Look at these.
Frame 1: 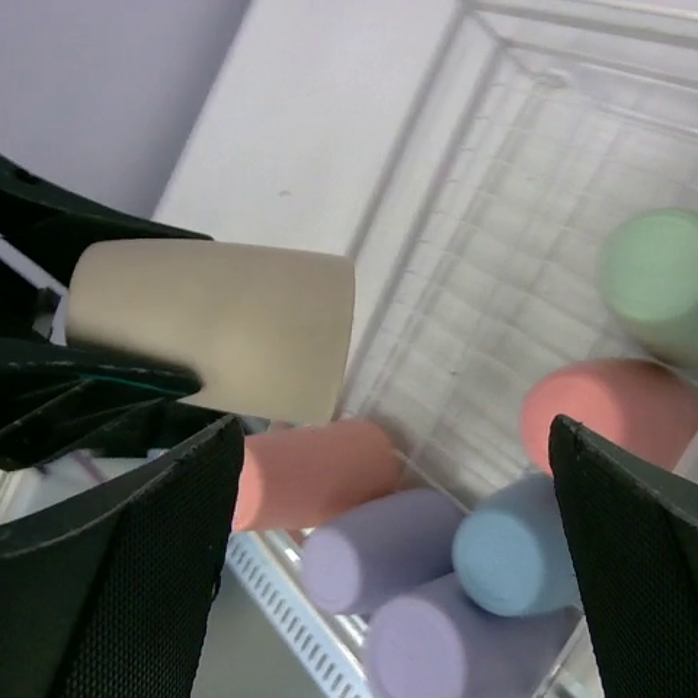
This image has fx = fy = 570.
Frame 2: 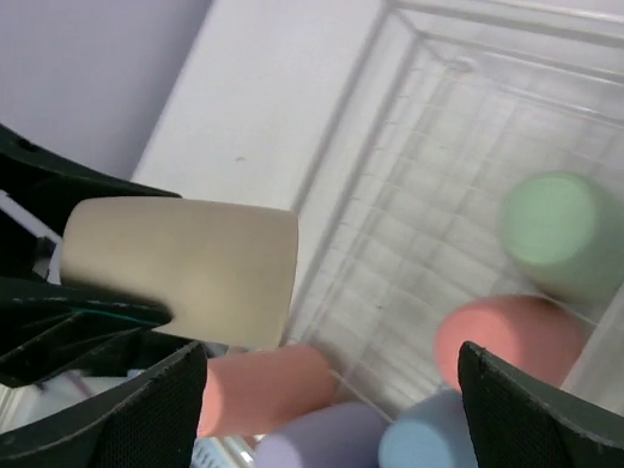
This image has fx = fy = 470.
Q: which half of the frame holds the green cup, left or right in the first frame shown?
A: right
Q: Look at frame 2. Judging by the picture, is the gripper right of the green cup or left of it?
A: left
